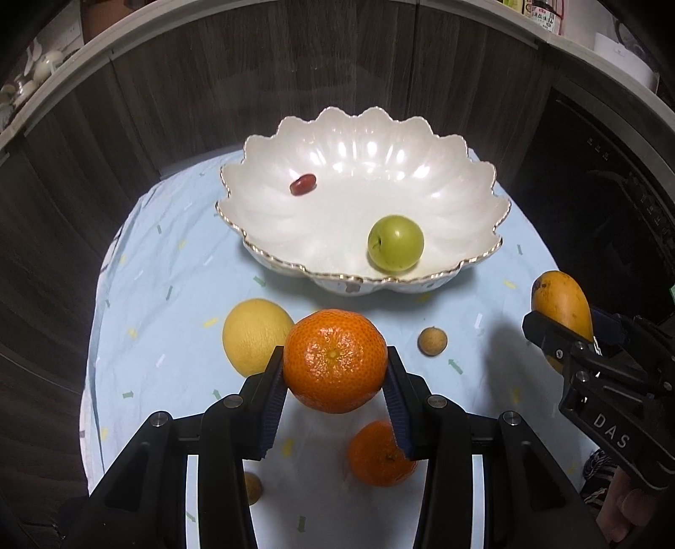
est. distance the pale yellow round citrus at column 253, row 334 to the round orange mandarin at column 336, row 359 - 84 millimeters
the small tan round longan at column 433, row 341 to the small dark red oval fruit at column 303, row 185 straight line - 213 millimeters
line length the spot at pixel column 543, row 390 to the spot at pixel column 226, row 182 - 356 millimeters
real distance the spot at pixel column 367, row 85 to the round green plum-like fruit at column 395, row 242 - 429 millimeters
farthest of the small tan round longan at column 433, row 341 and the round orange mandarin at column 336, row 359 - the small tan round longan
